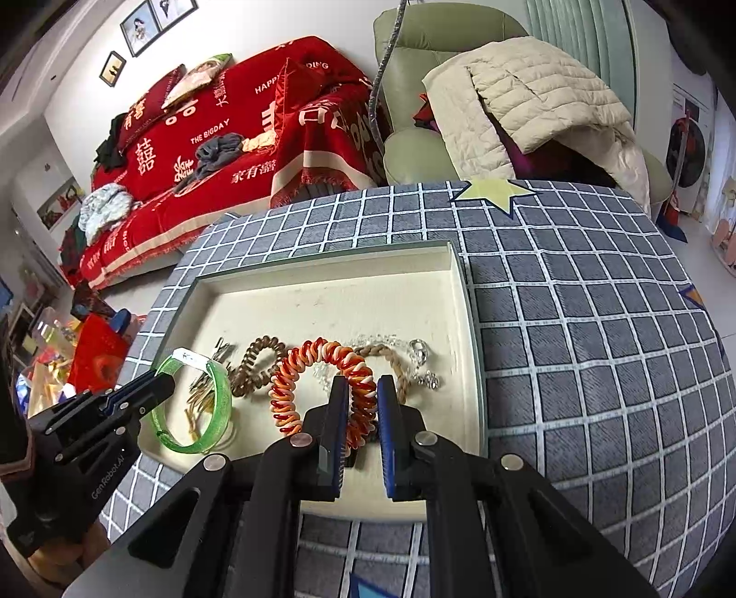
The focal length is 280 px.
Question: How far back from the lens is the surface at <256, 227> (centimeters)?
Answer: 40.1 centimeters or so.

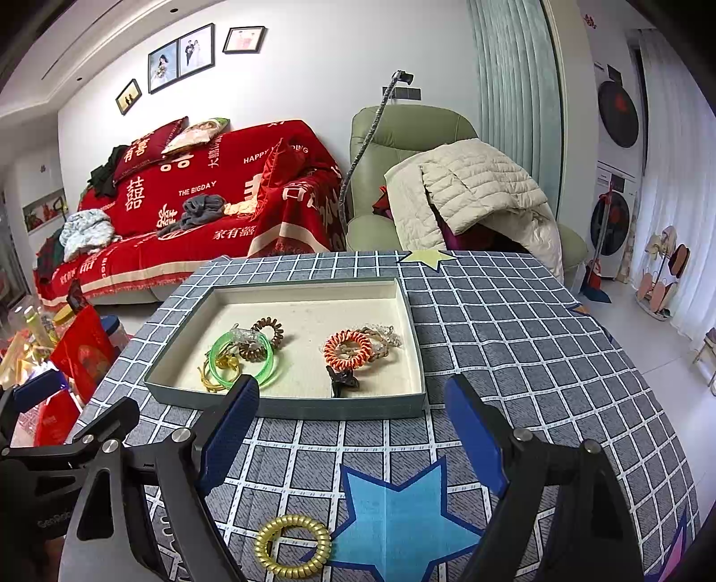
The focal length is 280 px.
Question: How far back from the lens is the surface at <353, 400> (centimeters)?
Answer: 21.5 centimeters or so.

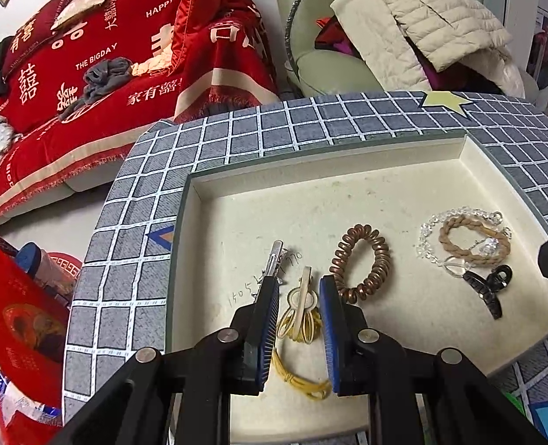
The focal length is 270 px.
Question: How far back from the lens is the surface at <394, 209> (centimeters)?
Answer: 21.3 centimeters or so.

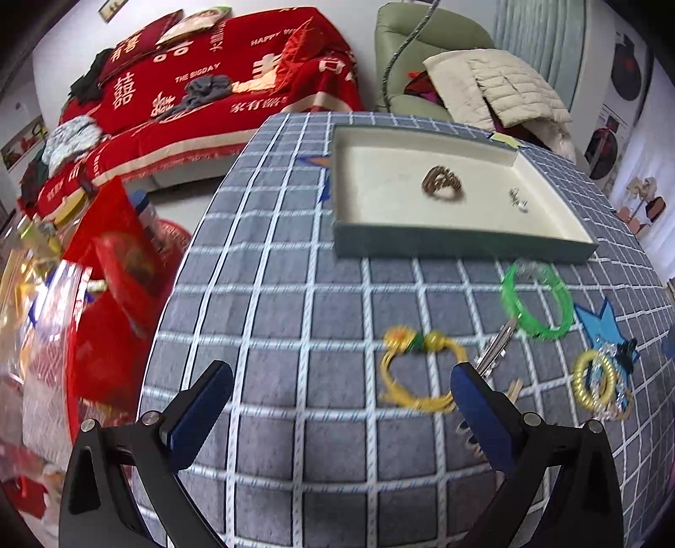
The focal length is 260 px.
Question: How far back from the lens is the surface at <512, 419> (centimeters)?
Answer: 6.2 centimeters or so.

